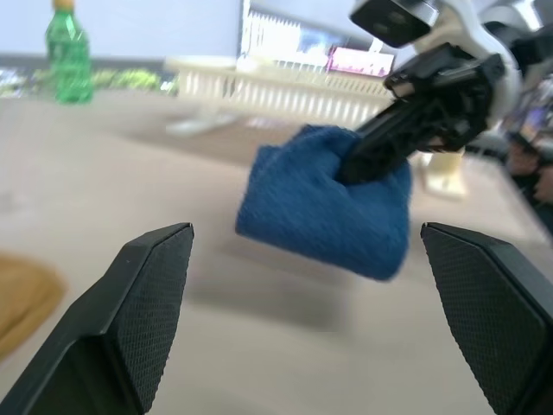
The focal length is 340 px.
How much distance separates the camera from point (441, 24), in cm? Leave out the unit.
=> 18
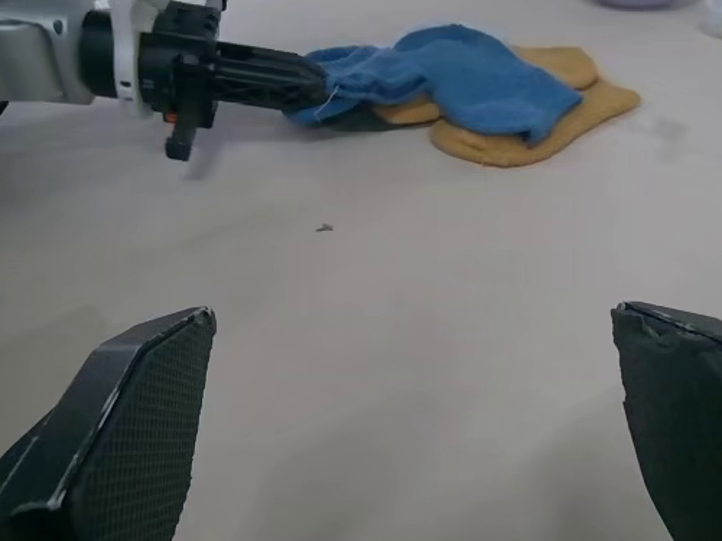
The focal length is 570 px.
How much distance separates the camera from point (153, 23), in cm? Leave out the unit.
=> 29
